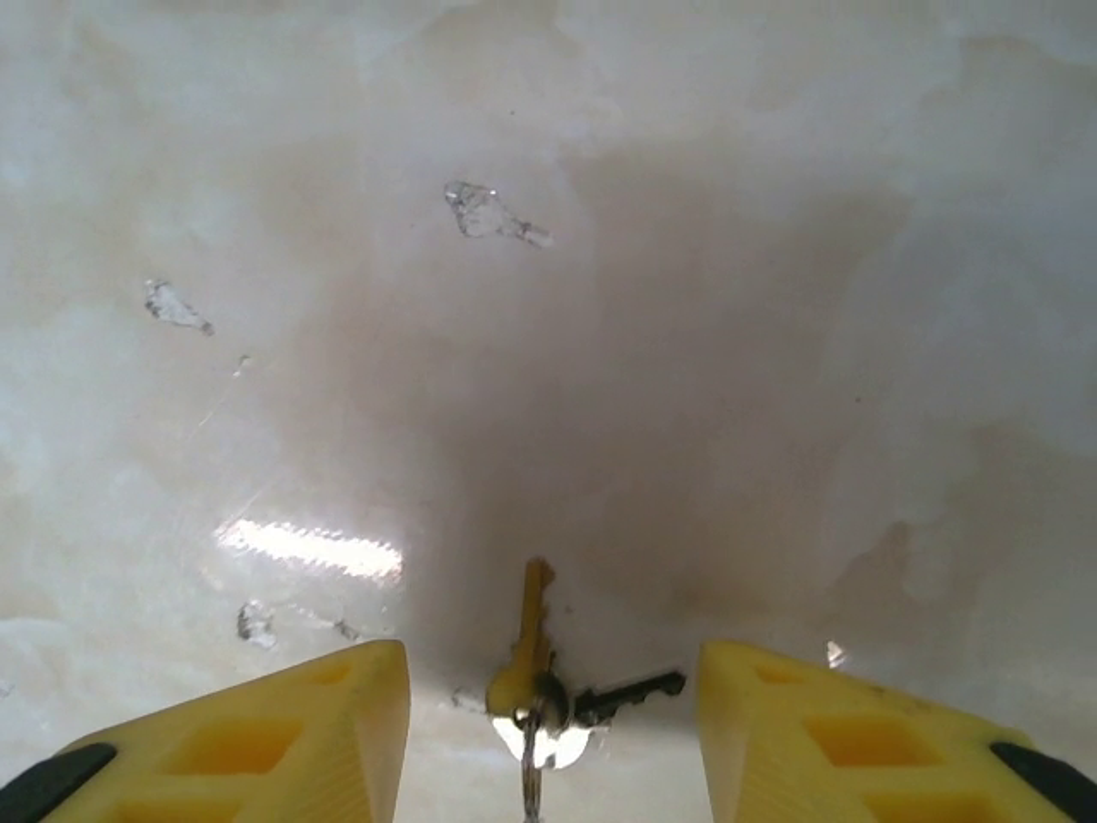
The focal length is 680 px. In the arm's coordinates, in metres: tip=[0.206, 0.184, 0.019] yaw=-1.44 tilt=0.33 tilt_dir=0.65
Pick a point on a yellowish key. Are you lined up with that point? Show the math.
Yellowish key: at (528, 633)
Spot straight below the gripper: (564, 636)
Offset right in the picture ≈ -0.005 m
Offset up in the picture ≈ 0.001 m
Picture right, in the arm's axes = (cos(yaw), sin(yaw)) = (cos(-1.44), sin(-1.44)) = (0.130, -0.991)
Picture up, in the arm's axes = (-sin(yaw), cos(yaw)) = (0.991, 0.130)
Move = offset right · picture right + offset up · picture up = -0.005 · (0.130, -0.991) + 0.001 · (0.991, 0.130) = (0.000, 0.005) m
Target = tip + move = (0.206, 0.184) + (0.000, 0.005) = (0.206, 0.189) m
Distance to move = √(0.000² + 0.005²) = 0.005 m
Lined up (within 0.02 m)? 0.005 < 0.02, so yes
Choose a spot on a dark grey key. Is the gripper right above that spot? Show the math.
Dark grey key: at (628, 695)
Spot straight below the gripper: (564, 636)
Offset right in the picture ≈ 0.010 m
Offset up in the picture ≈ -0.009 m
Picture right, in the arm's axes = (cos(yaw), sin(yaw)) = (cos(-1.44), sin(-1.44)) = (0.130, -0.991)
Picture up, in the arm's axes = (-sin(yaw), cos(yaw)) = (0.991, 0.130)
Move = offset right · picture right + offset up · picture up = 0.010 · (0.130, -0.991) + (-0.009) · (0.991, 0.130) = (-0.008, -0.011) m
Target = tip + move = (0.206, 0.184) + (-0.008, -0.011) = (0.198, 0.173) m
Distance to move = √((-0.008)² + (-0.011)²) = 0.014 m
Lined up (within 0.02 m)? 0.014 < 0.02, so yes
